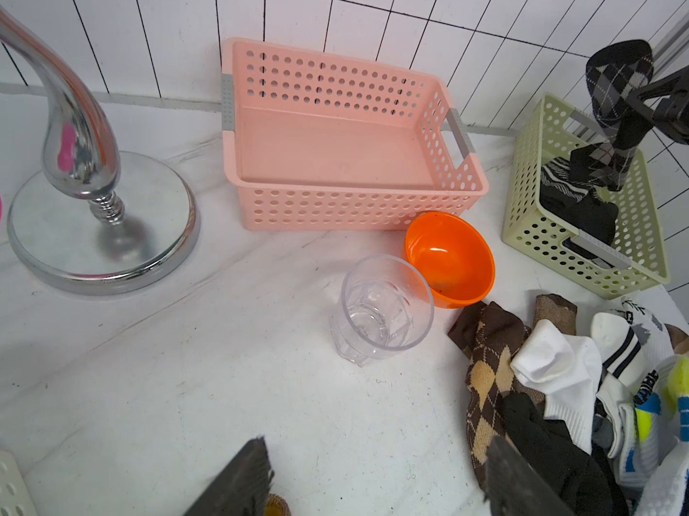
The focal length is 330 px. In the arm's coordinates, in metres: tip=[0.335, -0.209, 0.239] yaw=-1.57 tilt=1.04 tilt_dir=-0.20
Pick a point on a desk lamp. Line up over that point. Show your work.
Desk lamp: at (85, 151)
Spot straight below the gripper: (281, 466)
Error right in the image ≈ -0.178 m
Error up in the image ≈ 0.188 m
Image right, in the arm's axes = (cos(yaw), sin(yaw)) = (cos(-1.57), sin(-1.57)) = (0.001, -1.000)
Image up, in the arm's axes = (-sin(yaw), cos(yaw)) = (1.000, 0.001)
Move = error right * image right + error up * image up = -0.178 * (0.001, -1.000) + 0.188 * (1.000, 0.001) = (0.188, 0.178) m
Target = tip + move = (0.335, -0.209) + (0.188, 0.178) = (0.523, -0.031) m
Length of the move = sqrt(0.188^2 + 0.178^2) = 0.259 m
Lined up before the move (within 0.02 m)? 0.259 >= 0.02, so no
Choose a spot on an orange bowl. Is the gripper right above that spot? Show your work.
Orange bowl: at (449, 258)
Spot straight below the gripper: (281, 466)
Error right in the image ≈ 0.174 m
Error up in the image ≈ 0.209 m
Image right, in the arm's axes = (cos(yaw), sin(yaw)) = (cos(-1.57), sin(-1.57)) = (0.001, -1.000)
Image up, in the arm's axes = (-sin(yaw), cos(yaw)) = (1.000, 0.001)
Move = error right * image right + error up * image up = 0.174 * (0.001, -1.000) + 0.209 * (1.000, 0.001) = (0.209, -0.174) m
Target = tip + move = (0.335, -0.209) + (0.209, -0.174) = (0.544, -0.383) m
Length of the move = sqrt(0.209^2 + (-0.174)^2) = 0.272 m
Lined up (within 0.02 m)? 0.272 >= 0.02, so no
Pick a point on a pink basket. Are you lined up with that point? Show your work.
Pink basket: at (357, 206)
Spot straight below the gripper: (281, 466)
Error right in the image ≈ 0.047 m
Error up in the image ≈ 0.232 m
Image right, in the arm's axes = (cos(yaw), sin(yaw)) = (cos(-1.57), sin(-1.57)) = (0.001, -1.000)
Image up, in the arm's axes = (-sin(yaw), cos(yaw)) = (1.000, 0.001)
Move = error right * image right + error up * image up = 0.047 * (0.001, -1.000) + 0.232 * (1.000, 0.001) = (0.232, -0.047) m
Target = tip + move = (0.335, -0.209) + (0.232, -0.047) = (0.567, -0.256) m
Length of the move = sqrt(0.232^2 + (-0.047)^2) = 0.237 m
Lined up (within 0.02 m)? 0.237 >= 0.02, so no
